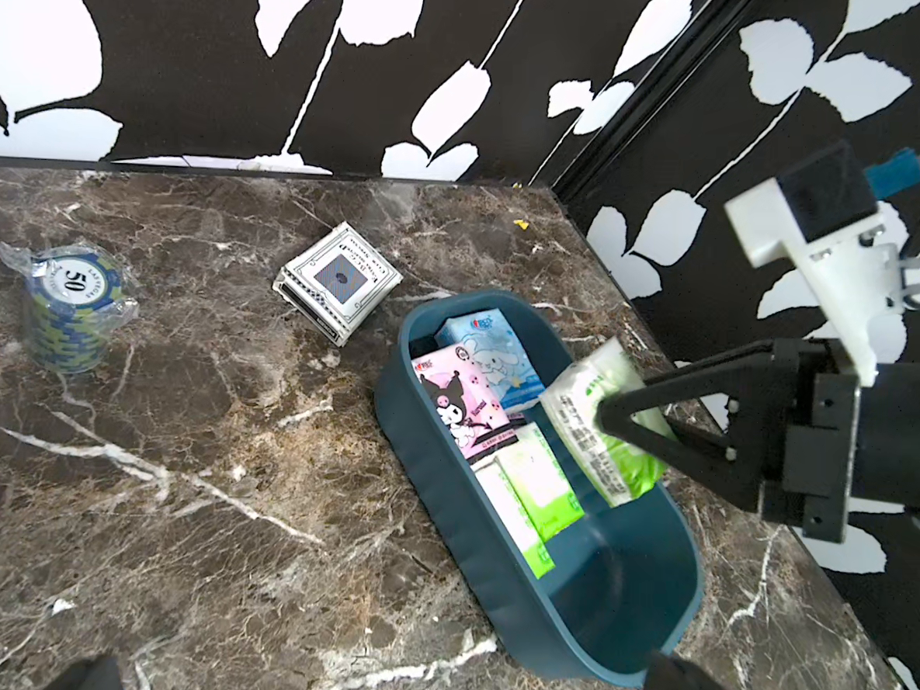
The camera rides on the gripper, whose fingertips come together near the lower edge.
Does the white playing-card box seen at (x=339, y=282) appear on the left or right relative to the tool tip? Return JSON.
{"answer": "left"}
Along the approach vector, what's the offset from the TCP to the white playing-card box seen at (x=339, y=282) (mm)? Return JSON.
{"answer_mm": 321}
